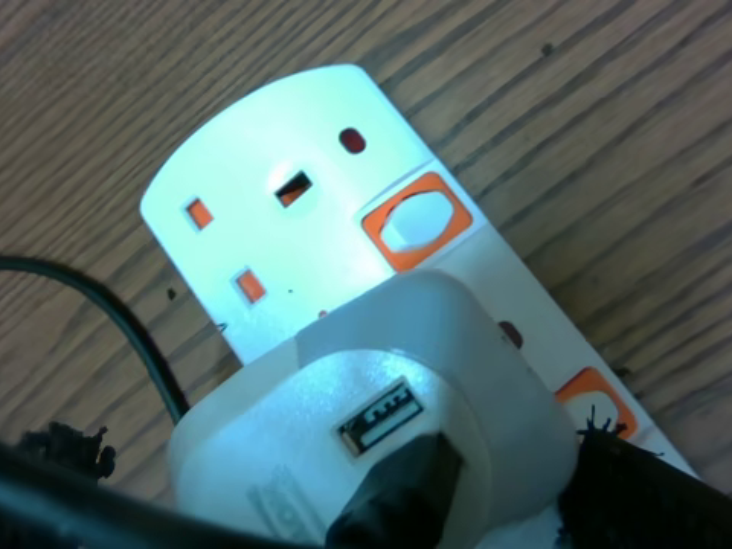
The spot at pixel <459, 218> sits 4.4 inches from the camera.
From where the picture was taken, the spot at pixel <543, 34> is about 5.1 inches away.
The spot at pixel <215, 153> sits 4.6 inches from the camera.
